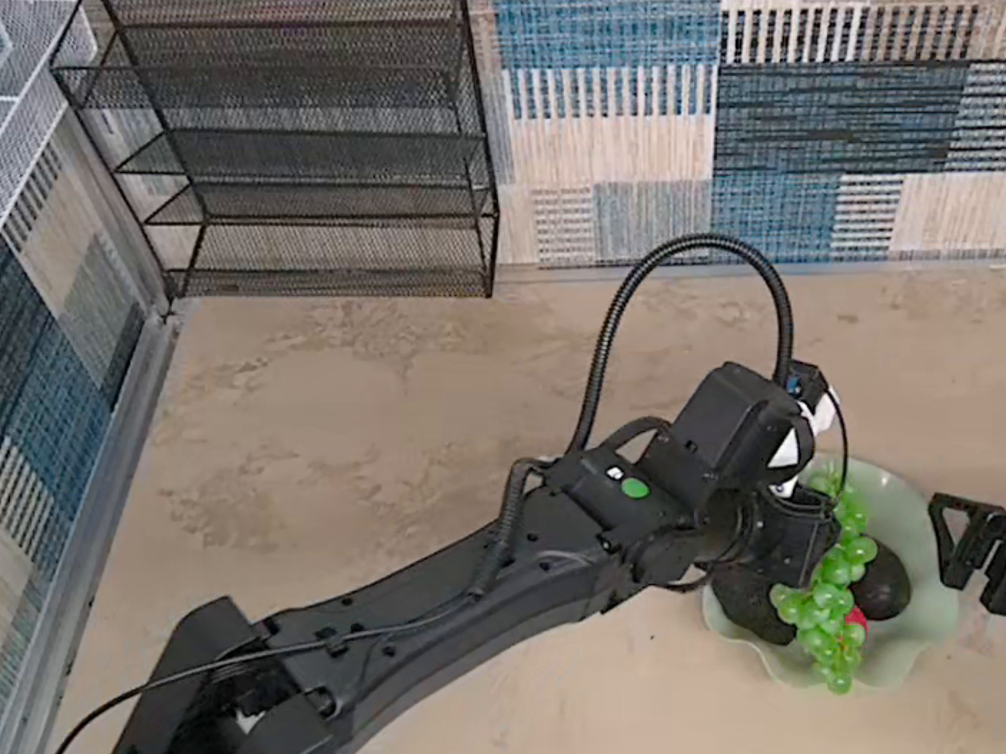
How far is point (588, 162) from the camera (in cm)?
116.5
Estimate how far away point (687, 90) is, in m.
1.101
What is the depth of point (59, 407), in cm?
107.3
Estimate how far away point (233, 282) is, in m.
1.257
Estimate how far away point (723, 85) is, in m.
1.099
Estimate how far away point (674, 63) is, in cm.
107.6
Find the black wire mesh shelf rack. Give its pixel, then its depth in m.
(272, 135), 1.123 m
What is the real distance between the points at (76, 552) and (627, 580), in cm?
72.7
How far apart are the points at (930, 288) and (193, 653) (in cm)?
94.0
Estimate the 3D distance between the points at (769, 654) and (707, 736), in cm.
8.7
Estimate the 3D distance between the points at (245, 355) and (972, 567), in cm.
78.9
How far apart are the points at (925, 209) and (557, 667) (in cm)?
65.6
